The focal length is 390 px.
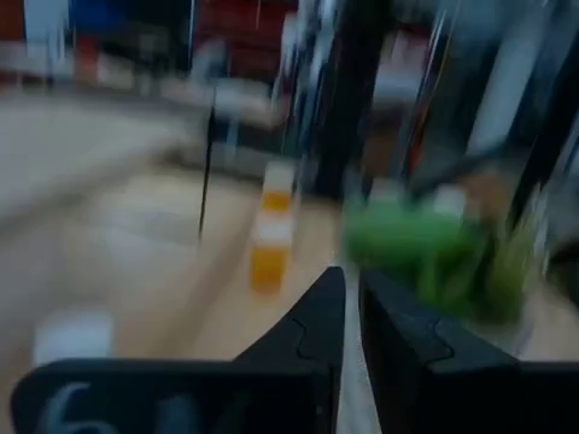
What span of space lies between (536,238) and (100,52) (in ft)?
9.908

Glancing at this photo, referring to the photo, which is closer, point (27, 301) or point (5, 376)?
point (5, 376)

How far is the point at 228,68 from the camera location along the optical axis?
272.6cm

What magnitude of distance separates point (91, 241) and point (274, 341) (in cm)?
47.7

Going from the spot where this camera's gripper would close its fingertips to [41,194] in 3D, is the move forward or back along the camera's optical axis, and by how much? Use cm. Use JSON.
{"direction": "forward", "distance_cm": 12.2}

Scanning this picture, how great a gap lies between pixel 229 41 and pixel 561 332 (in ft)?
8.829

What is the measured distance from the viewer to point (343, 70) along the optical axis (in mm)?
633

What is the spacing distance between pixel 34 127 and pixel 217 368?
1.304ft

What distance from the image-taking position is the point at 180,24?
259.9 centimetres

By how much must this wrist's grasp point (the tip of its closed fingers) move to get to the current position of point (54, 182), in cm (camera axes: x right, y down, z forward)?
(-16.2, -4.1, 14.1)

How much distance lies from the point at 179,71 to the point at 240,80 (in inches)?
16.12

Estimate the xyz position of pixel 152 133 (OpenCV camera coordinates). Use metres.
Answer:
(-0.139, -0.085, 0.410)

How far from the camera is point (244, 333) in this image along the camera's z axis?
0.369 meters

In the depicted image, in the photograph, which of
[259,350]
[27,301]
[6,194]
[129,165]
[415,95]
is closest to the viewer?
[259,350]

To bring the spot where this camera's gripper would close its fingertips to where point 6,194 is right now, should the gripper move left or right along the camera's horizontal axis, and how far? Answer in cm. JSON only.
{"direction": "left", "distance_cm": 17.1}

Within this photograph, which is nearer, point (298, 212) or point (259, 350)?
point (259, 350)

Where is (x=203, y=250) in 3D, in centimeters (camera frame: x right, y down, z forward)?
(-10.9, 4.2, 50.8)

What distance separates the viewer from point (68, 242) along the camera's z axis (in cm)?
47.3

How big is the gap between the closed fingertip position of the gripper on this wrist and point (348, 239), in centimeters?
14.5

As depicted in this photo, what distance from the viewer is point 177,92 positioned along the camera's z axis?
8.115 feet

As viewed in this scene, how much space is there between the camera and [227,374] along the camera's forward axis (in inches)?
1.35

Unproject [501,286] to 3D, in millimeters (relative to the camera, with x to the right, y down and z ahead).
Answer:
(119, 39, 210)

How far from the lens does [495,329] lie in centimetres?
20.0

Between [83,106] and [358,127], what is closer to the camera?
[83,106]

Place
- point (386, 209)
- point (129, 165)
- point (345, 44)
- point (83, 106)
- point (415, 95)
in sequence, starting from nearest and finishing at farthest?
point (386, 209) < point (129, 165) < point (83, 106) < point (345, 44) < point (415, 95)

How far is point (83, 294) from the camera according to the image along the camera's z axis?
0.387 metres

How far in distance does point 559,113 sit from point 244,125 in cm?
211.8
